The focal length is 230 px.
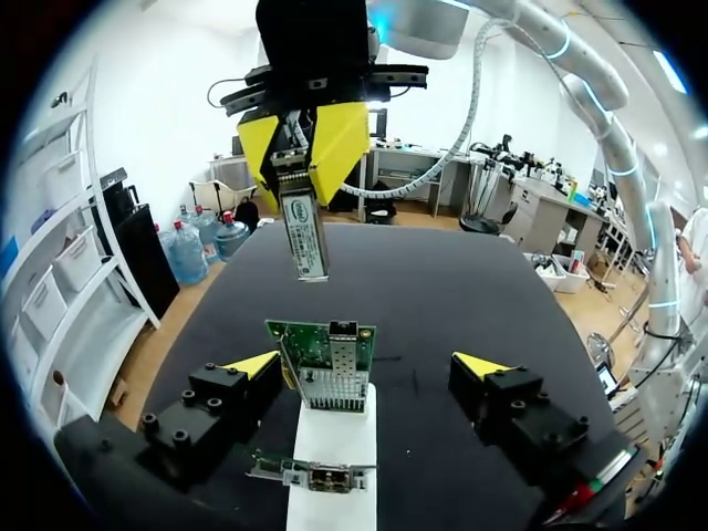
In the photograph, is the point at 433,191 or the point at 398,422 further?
the point at 433,191

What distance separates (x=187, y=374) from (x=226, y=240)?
4.372ft

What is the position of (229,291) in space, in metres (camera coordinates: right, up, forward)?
(-0.234, -0.036, 0.354)

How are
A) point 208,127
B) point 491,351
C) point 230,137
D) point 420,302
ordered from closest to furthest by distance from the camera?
1. point 491,351
2. point 420,302
3. point 208,127
4. point 230,137

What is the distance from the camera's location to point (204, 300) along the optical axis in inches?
13.04

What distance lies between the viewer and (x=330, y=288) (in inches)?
14.94

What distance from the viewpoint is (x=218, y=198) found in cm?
156.9

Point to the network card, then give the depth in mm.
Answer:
(328, 365), 151 mm

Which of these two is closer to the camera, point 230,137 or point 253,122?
point 253,122

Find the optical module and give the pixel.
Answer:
(304, 238)

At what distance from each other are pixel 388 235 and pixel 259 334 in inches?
14.31

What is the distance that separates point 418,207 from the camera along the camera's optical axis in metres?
2.829

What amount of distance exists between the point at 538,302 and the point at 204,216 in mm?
2083

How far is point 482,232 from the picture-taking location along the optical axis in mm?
1451

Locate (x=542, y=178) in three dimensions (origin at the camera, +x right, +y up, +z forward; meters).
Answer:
(2.173, 1.124, 2.067)

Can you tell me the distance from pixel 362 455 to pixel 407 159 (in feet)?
9.138

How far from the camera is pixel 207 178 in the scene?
204.2cm

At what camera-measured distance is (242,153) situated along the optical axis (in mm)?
2084

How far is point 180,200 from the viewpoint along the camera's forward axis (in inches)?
65.79
